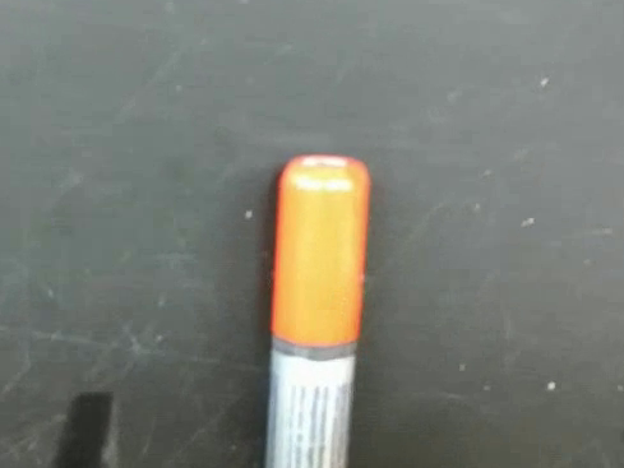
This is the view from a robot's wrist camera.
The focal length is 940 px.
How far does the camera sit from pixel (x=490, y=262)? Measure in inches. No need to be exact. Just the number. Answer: 8
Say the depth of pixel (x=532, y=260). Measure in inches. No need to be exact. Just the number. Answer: 8
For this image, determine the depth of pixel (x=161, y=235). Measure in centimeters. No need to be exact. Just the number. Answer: 20
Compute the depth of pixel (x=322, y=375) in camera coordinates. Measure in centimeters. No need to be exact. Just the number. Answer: 20
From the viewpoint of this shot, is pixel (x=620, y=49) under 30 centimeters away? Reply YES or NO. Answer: YES
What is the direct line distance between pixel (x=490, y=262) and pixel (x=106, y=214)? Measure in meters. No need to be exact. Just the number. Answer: 0.09
